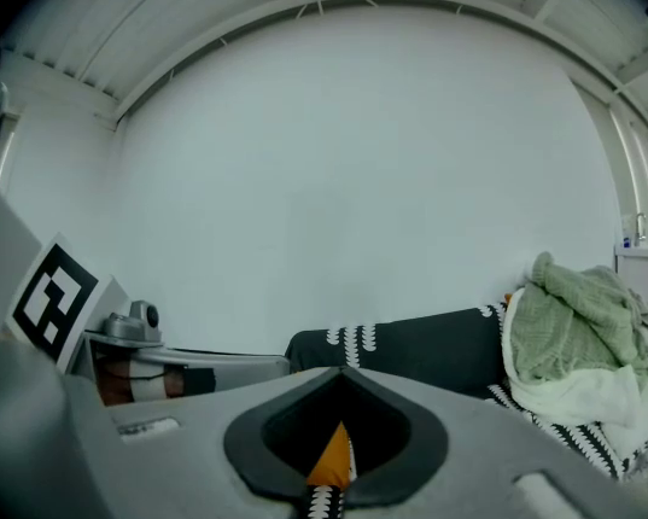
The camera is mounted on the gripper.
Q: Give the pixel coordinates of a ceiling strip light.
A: not in the image
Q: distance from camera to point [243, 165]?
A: 709 mm
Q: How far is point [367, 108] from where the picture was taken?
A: 603 mm
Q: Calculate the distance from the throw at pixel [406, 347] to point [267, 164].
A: 844 mm
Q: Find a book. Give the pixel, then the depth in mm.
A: not in view
